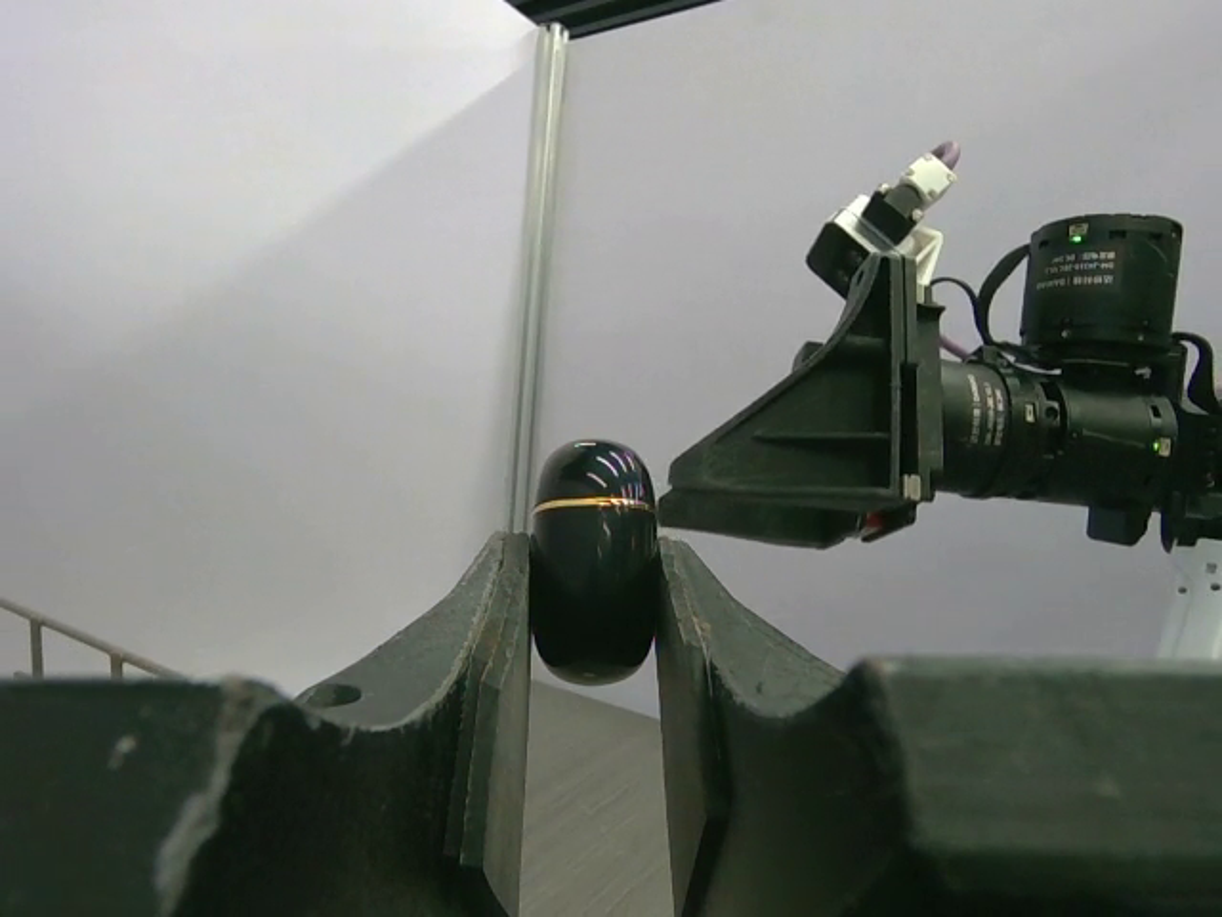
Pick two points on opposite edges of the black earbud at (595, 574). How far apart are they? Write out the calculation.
Real size ≈ 4.5 cm
Edges: (595, 442), (595, 682)
Size in the image = 682 − 442 = 240 px
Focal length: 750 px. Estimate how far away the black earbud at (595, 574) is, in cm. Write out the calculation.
Depth = focal length × real size / size in the image = 750 × 4.5 / 240 = 14.1 cm
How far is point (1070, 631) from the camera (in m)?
0.741
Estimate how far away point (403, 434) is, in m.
0.956
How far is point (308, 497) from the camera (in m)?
0.849
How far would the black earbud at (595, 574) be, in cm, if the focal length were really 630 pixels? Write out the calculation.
Depth = focal length × real size / size in the image = 630 × 4.5 / 240 = 11.8 cm
